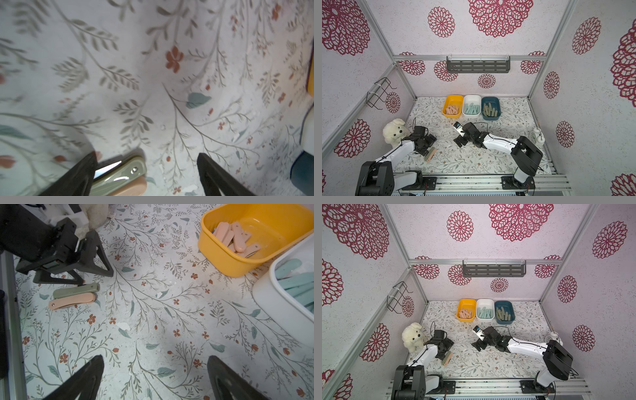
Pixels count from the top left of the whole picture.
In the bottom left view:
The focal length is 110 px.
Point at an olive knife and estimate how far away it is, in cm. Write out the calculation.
Location: (76, 290)
Endpoints: (52, 294), (98, 286)
Apparent size = √((98 − 52)² + (294 − 286)²) = 47 px
True size ≈ 10.5 cm
Depth = focal length × true size ÷ apparent size = 110 × 10.5 ÷ 47 = 24.6 cm
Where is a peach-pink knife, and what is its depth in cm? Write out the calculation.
Location: (71, 302)
Endpoints: (48, 305), (95, 296)
Apparent size = √((95 − 48)² + (305 − 296)²) = 48 px
True size ≈ 10.4 cm
Depth = focal length × true size ÷ apparent size = 110 × 10.4 ÷ 48 = 23.8 cm
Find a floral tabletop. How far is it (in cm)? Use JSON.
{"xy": [153, 314], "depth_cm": 23.7}
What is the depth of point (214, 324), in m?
0.225
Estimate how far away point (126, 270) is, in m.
0.286
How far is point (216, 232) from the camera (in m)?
0.296
